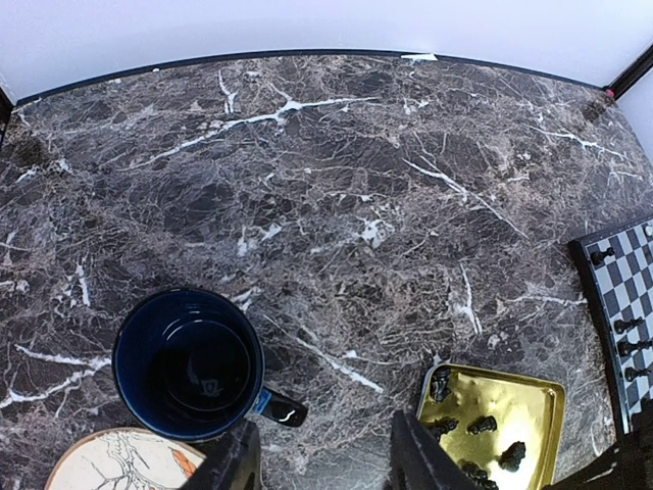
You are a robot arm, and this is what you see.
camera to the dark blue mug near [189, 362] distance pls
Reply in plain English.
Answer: The range from the camera to the dark blue mug near [189, 362] is 251 mm.
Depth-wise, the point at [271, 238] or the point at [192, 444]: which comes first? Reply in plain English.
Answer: Between the point at [271, 238] and the point at [192, 444], the lens is nearest to the point at [192, 444].
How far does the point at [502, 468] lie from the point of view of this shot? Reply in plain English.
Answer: The camera sees the point at [502, 468] at a depth of 255 mm.
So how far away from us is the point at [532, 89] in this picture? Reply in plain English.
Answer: As far as I can tell, the point at [532, 89] is 462 mm from the camera.
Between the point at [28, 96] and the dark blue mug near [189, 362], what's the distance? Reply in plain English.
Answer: As the crow flies, the point at [28, 96] to the dark blue mug near [189, 362] is 417 mm.
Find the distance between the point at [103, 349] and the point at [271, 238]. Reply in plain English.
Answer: The real-world distance between the point at [103, 349] and the point at [271, 238] is approximately 175 mm.
